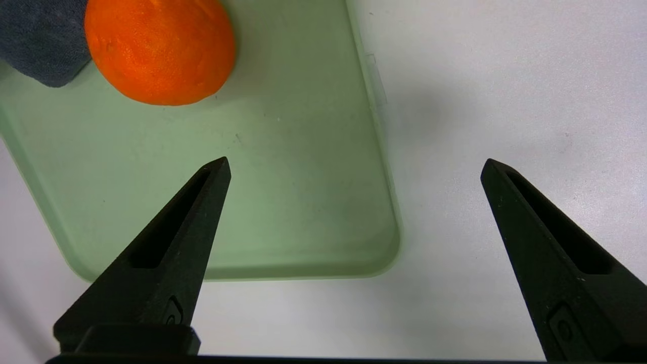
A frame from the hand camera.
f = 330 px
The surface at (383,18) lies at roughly 19 cm from the camera.
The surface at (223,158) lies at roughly 11 cm from the camera.
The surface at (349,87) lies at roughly 20 cm from the camera.
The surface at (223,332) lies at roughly 33 cm from the camera.
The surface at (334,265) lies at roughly 25 cm from the camera.
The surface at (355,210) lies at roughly 23 cm from the camera.
